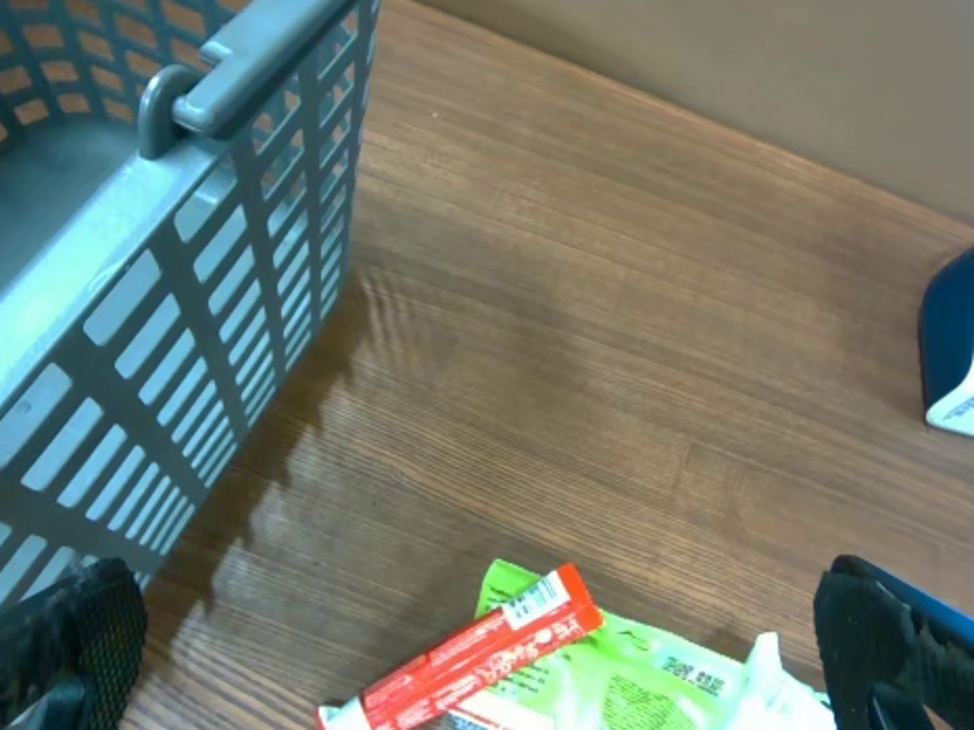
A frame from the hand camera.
the red-white packet left/right of gripper - Right
the red-white packet depth value - 13.3 inches
Image up/down needed from the tool axis for the red-white packet - Down
